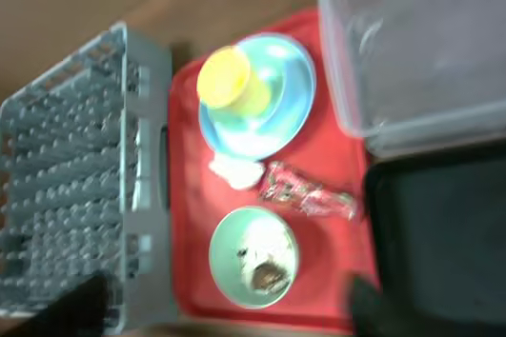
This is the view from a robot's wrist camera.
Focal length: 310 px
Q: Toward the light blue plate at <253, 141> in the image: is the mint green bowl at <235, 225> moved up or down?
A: Up
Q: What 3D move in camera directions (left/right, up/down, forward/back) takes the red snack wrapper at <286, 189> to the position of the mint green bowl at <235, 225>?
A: Left: 6.5 cm; down: 4.8 cm; forward: 1.4 cm
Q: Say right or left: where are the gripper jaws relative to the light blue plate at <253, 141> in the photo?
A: Left
